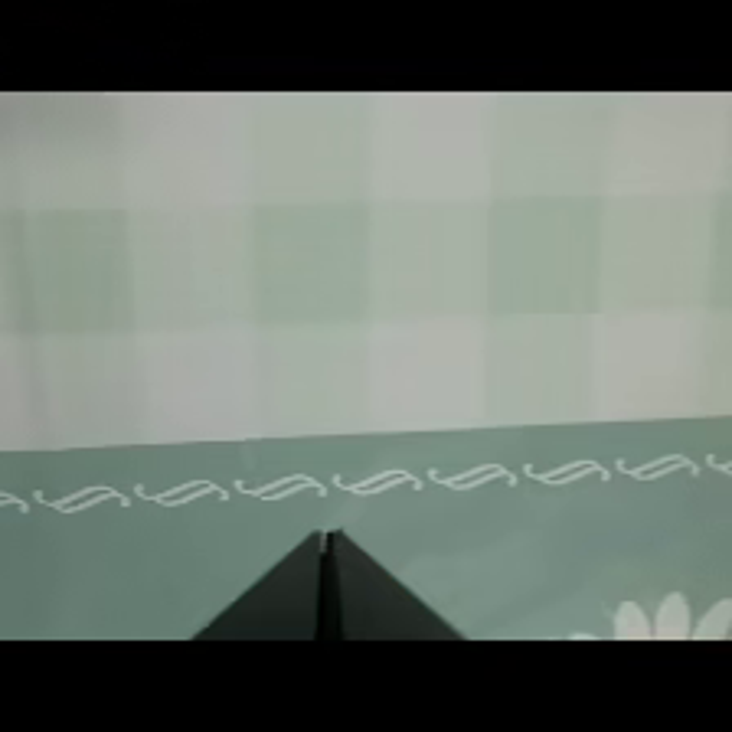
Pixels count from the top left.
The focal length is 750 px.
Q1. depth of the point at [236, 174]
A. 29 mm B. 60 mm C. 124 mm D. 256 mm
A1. D

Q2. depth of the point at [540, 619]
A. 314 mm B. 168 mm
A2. A

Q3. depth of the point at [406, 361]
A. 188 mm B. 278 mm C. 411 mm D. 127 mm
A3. B

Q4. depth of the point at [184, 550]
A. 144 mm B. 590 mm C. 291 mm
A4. C

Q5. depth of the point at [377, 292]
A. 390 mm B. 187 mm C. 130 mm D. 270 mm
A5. D

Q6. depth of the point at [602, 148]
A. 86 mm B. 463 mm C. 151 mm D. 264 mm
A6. D

